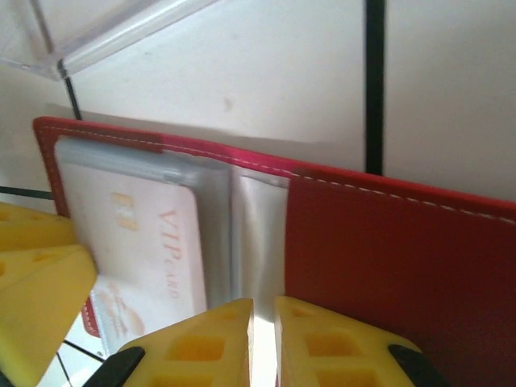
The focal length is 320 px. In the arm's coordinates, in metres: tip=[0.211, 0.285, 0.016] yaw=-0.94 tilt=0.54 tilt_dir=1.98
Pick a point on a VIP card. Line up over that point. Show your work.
VIP card: at (144, 242)
Where the gripper would land: (269, 308)
Error right in the image ≈ -0.036 m
Error up in the image ≈ 0.019 m
Image right, in the arm's axes = (cos(yaw), sin(yaw)) = (cos(-0.94), sin(-0.94)) = (0.590, -0.808)
Image up, in the arm's axes = (-sin(yaw), cos(yaw)) = (0.808, 0.590)
Move = error right × image right + error up × image up = -0.036 × (0.590, -0.808) + 0.019 × (0.808, 0.590) = (-0.006, 0.040) m
New position = tip + move = (0.211, 0.285) + (-0.006, 0.040) = (0.205, 0.325) m
Distance to move = √((-0.006)² + 0.040²) = 0.040 m
Lined up to begin with (within 0.02 m)? 0.040 ≥ 0.02, so no
